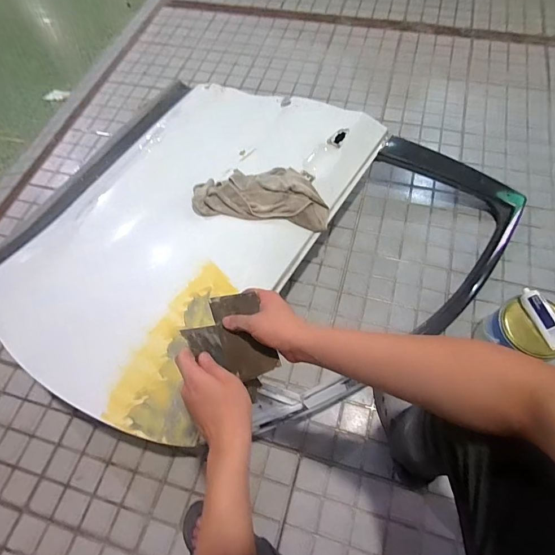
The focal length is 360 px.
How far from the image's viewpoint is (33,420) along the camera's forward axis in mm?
1033

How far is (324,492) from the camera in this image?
34.43 inches

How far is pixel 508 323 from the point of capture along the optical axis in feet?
2.981

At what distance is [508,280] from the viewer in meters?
1.182

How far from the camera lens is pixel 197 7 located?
219.1 cm

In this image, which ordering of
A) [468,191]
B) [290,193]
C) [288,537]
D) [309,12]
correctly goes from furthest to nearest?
[309,12]
[468,191]
[290,193]
[288,537]

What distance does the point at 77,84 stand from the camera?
2.036 metres

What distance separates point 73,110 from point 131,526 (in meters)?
1.817

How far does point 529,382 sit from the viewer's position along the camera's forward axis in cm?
33.7

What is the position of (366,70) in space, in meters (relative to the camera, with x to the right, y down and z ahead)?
(0.417, -0.960, 1.684)

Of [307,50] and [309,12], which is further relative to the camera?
[309,12]

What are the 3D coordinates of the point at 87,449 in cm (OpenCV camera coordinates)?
(-50.4, 46.0, 96.4)

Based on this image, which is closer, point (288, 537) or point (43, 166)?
point (288, 537)

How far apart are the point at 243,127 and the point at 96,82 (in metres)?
1.160

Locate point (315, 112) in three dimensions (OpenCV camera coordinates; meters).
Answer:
(0.129, -0.545, 1.200)

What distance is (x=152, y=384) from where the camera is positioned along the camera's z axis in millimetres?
846

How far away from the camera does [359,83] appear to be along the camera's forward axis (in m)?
1.661

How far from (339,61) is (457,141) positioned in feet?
2.416

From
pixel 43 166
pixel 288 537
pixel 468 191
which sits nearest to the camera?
pixel 288 537

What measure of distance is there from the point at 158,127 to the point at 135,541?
1.297 m

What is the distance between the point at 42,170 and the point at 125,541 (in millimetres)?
1432

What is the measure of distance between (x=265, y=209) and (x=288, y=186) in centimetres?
10.0

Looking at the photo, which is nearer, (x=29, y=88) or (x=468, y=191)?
(x=468, y=191)
